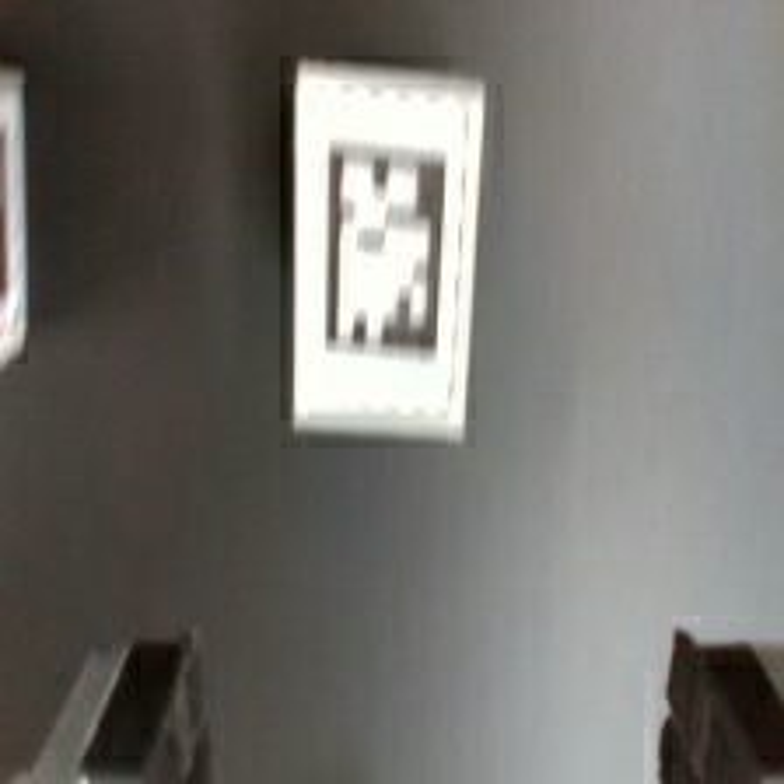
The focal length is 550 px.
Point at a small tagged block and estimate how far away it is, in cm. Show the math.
Position in the image: (386, 162)
Edge pixels: (295, 252), (474, 252)
Apparent size = 474 - 295 = 179 px
Actual size ~ 3.1 cm
Distance from the camera = focal length * actual size / apparent size = 550 * 3.1 / 179 = 9.5 cm
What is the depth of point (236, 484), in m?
0.133
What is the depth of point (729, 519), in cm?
14.1
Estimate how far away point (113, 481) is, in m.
0.131
